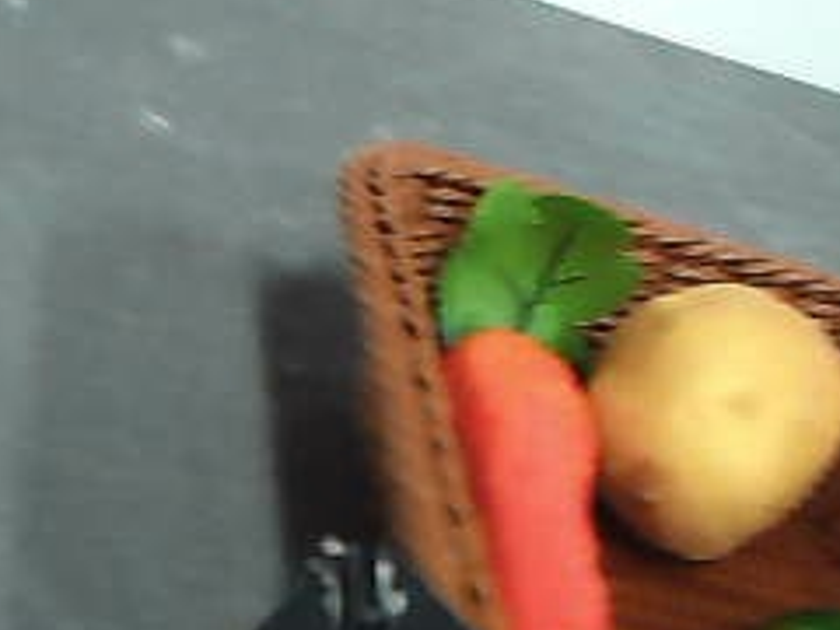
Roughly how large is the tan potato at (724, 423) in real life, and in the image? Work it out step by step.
Actual size ≈ 6.2 cm
Edges: (621, 320), (804, 503)
Apparent size = √((804 − 621)² + (503 − 320)²) = 259 px
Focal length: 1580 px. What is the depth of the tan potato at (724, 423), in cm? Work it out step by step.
Depth = focal length × actual size ÷ apparent size = 1580 × 6.2 ÷ 259 = 37.8 cm
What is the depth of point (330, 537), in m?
0.384
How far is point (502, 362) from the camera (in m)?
0.378
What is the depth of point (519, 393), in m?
0.369
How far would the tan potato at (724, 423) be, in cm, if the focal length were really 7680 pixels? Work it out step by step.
Depth = focal length × actual size ÷ apparent size = 7680 × 6.2 ÷ 259 = 183.8 cm
